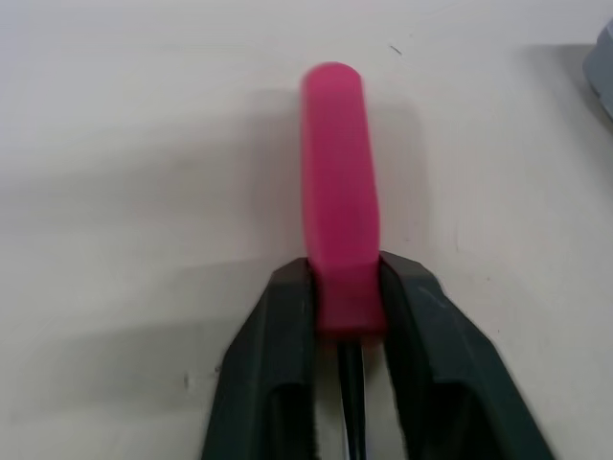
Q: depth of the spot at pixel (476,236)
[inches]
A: Estimated at 4.7 in.
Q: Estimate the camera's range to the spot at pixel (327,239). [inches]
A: Around 3.5 in.
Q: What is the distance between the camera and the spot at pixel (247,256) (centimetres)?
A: The camera is 10.8 cm from the spot at pixel (247,256).
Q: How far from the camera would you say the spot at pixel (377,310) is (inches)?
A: Estimated at 3.2 in.
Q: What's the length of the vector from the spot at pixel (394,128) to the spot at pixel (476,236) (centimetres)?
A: About 4.6 cm, straight-line.
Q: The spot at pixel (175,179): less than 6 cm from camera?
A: No
